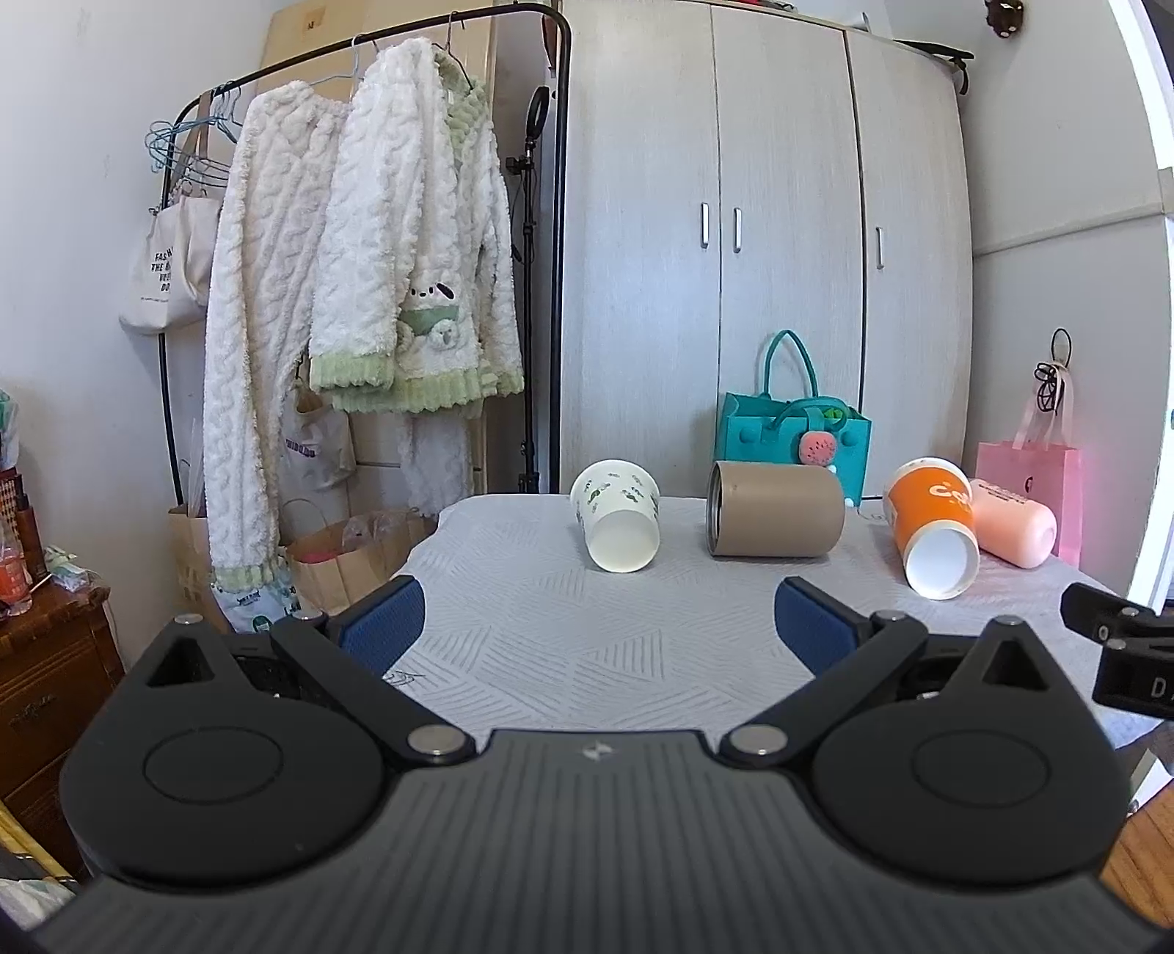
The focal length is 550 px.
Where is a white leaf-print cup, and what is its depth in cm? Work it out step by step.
Position in the image: (613, 494)
Opposite edges: (582, 528), (659, 502)
Apparent span = sqrt((659 - 582)^2 + (528 - 502)^2) = 81 px
Real span: about 6.2 cm
Depth = focal length * real span / apparent span = 550 * 6.2 / 81 = 42.1 cm
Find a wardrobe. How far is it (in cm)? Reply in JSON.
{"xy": [764, 170], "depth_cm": 101.8}
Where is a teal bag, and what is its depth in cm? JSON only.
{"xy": [760, 428], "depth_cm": 93.5}
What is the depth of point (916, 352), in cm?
110.2
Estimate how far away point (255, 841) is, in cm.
3.6
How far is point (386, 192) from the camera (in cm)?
64.4
